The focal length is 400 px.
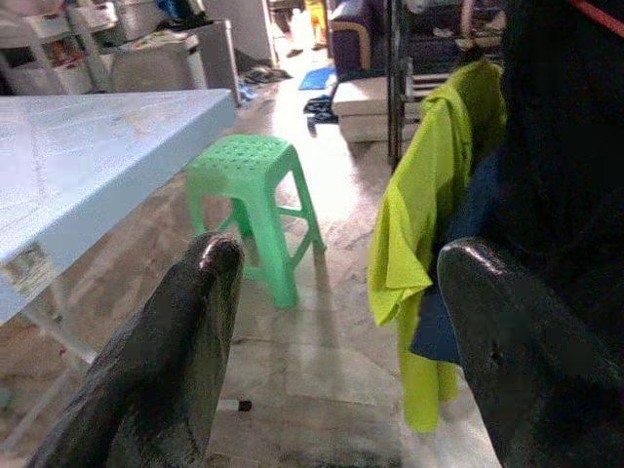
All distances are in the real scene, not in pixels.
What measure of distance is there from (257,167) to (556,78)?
0.771 metres

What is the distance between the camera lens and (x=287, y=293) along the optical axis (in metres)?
1.152

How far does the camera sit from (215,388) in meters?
0.079

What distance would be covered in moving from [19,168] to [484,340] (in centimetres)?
48.3

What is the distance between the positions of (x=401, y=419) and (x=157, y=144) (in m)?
0.770

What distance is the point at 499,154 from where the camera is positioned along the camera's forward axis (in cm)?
36.0

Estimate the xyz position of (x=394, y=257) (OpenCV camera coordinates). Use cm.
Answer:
(7.1, 1.9, 35.5)

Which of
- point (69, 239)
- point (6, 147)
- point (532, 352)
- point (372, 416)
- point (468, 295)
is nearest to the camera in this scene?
point (532, 352)

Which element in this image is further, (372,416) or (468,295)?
(372,416)

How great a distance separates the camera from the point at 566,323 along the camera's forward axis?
0.210 ft

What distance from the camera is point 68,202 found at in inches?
13.50

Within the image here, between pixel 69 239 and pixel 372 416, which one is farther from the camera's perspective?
pixel 372 416

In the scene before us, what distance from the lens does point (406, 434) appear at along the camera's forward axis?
854mm

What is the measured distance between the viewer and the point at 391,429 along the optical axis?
0.865 meters

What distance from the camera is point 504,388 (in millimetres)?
72

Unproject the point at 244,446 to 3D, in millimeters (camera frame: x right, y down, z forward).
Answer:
(-158, 462, 868)

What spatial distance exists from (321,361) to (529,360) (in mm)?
998

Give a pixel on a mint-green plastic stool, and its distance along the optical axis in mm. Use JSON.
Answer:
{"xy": [250, 190], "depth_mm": 998}
